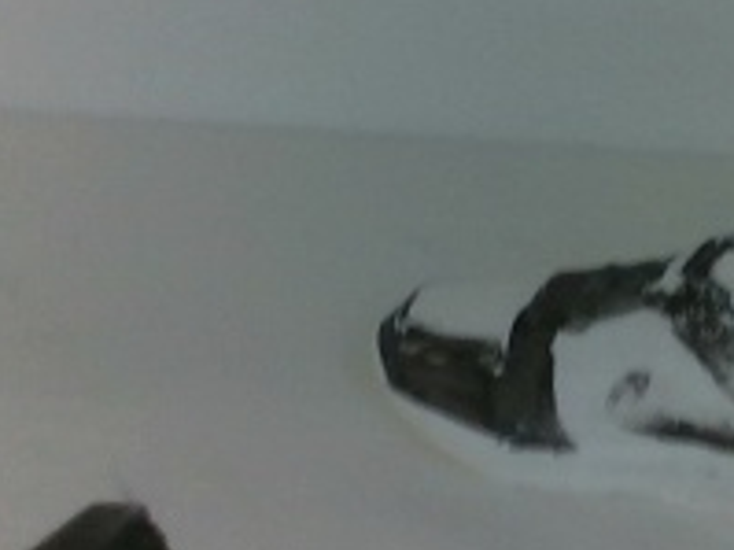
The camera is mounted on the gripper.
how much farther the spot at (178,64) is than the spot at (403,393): 207mm
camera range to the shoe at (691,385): 417mm
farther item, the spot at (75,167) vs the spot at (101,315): the spot at (75,167)
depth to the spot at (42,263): 570mm
